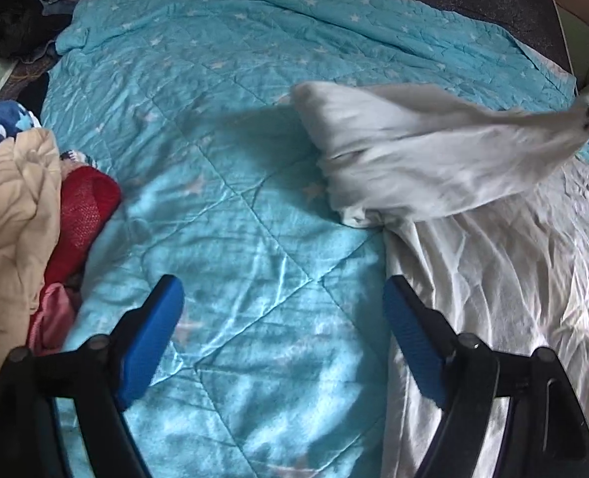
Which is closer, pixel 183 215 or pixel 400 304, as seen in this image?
pixel 400 304

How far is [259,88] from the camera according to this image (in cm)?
33.2

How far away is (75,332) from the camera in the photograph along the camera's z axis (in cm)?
17.0

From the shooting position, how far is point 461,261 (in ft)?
0.665

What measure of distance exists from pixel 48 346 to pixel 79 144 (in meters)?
0.343

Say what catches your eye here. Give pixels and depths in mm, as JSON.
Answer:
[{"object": "turquoise quilt", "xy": [221, 136], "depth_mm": 283}]

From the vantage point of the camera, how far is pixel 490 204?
0.778 feet

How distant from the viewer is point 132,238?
22.4cm

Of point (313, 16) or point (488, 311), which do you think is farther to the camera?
point (313, 16)

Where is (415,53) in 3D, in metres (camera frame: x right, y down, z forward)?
(0.285, -0.414, 0.561)

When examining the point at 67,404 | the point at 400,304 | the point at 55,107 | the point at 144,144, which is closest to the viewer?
the point at 400,304

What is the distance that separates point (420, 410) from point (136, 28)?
35.94 inches

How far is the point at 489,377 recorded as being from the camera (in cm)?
5.7

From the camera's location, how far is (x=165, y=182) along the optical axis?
25.6 centimetres

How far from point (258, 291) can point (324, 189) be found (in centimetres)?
10.0

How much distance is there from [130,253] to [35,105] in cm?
64.0

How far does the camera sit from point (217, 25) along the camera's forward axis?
573 millimetres

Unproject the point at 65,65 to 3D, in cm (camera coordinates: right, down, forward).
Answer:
(-60.6, -43.6, 52.9)
